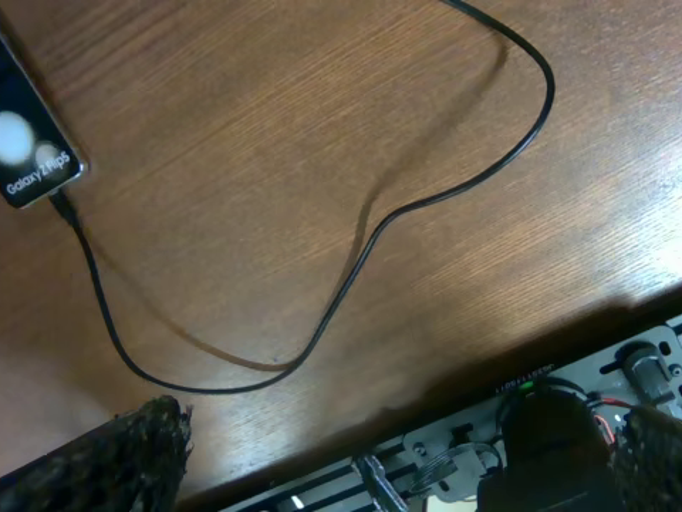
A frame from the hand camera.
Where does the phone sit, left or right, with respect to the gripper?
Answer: My answer: left.
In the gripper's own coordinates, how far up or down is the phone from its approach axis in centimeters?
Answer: 1.3 cm up.
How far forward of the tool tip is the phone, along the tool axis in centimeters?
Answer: The phone is 25.8 cm ahead.
